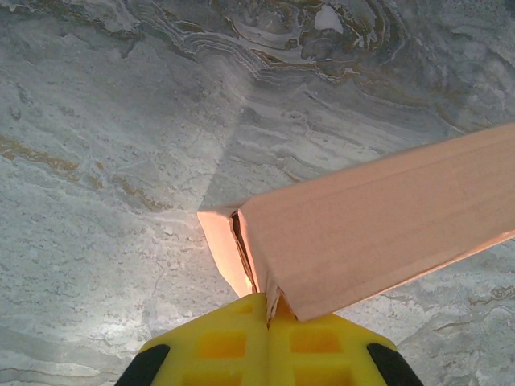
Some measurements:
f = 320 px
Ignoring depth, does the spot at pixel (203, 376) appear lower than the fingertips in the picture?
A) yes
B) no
A
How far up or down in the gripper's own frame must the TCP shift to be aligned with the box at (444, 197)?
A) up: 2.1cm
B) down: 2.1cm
A
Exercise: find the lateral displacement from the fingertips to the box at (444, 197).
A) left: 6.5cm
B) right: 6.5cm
B
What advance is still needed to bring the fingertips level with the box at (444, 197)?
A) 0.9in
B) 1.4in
B
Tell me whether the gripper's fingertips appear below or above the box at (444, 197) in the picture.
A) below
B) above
A
